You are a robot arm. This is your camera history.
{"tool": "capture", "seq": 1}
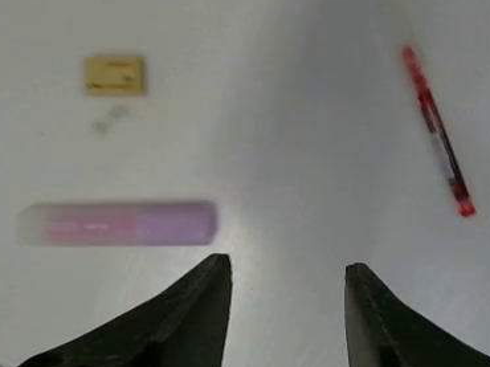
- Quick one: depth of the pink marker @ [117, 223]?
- 33.8 cm
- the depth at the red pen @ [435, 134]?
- 31.5 cm
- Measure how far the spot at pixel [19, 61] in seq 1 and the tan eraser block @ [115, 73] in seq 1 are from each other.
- 6.3 cm
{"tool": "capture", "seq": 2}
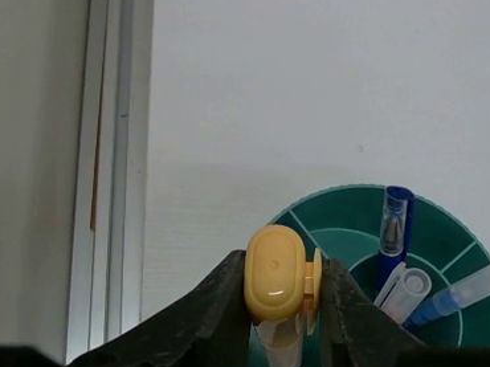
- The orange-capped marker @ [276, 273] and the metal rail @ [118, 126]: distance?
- 30.7 cm
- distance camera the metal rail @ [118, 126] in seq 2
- 40.6 cm
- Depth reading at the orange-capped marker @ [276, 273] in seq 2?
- 12.4 cm
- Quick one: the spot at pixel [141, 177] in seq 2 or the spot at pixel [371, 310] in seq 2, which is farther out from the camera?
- the spot at pixel [141, 177] in seq 2
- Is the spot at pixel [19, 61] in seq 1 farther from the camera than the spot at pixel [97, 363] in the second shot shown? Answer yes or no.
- yes
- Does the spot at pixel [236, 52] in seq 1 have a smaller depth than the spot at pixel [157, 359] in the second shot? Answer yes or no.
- no
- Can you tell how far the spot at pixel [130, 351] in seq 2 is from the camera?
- 8.0 cm
